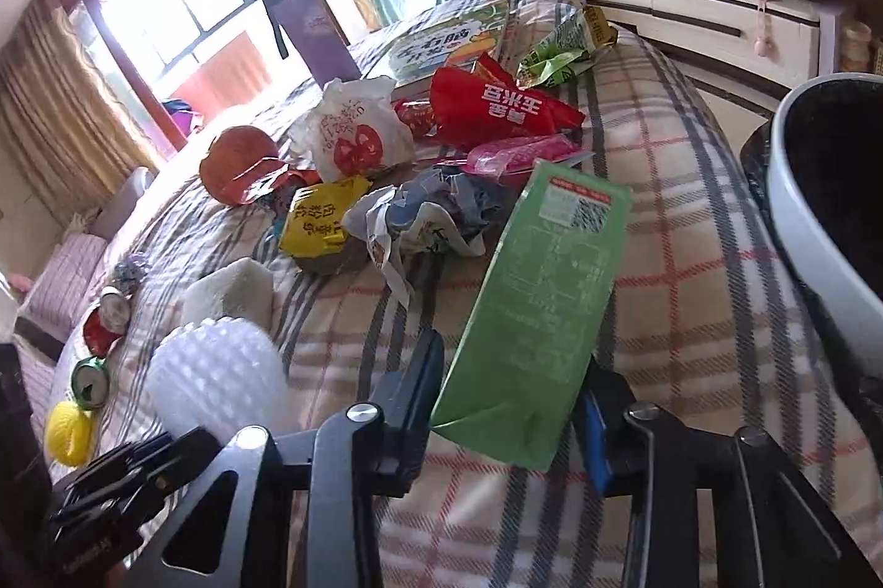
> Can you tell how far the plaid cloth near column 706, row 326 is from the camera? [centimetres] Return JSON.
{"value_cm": 12}
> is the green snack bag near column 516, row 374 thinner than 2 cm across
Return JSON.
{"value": false}
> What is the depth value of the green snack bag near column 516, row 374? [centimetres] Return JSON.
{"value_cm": 9}
